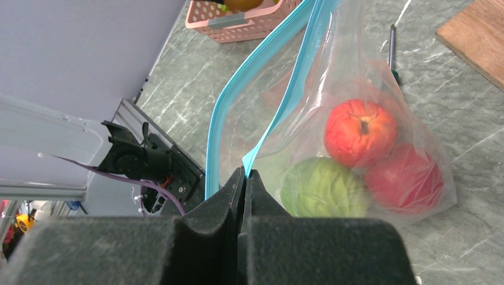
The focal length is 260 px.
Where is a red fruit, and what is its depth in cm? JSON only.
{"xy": [361, 124], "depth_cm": 23.0}
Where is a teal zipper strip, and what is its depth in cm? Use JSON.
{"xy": [295, 22], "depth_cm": 15.4}
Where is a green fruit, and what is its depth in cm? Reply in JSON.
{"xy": [323, 192], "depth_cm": 24.7}
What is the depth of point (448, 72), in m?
0.300
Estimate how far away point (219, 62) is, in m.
0.528
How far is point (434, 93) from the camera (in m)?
0.304
